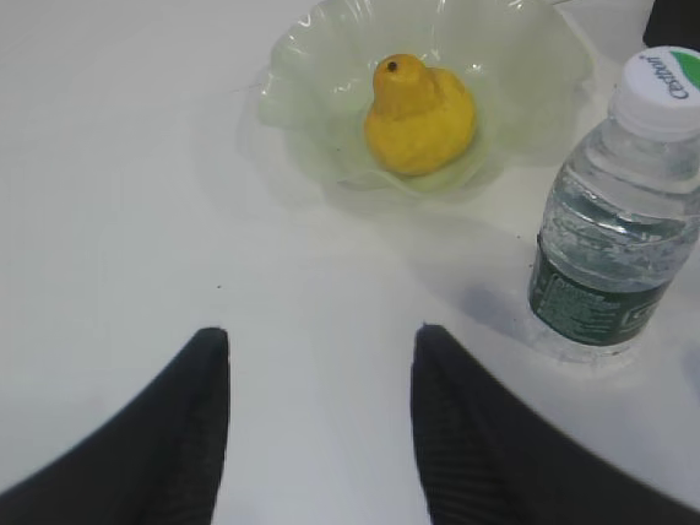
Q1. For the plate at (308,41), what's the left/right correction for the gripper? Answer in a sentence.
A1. It comes to 0.005 m to the left.

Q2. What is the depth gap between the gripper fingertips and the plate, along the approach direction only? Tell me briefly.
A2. 0.379 m ahead.

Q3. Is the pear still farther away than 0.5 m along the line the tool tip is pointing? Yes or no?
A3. no

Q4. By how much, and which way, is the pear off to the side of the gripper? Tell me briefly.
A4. Estimate: 0.066 m to the right.

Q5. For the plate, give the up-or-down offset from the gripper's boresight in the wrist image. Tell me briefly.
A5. Around 0.028 m up, I think.

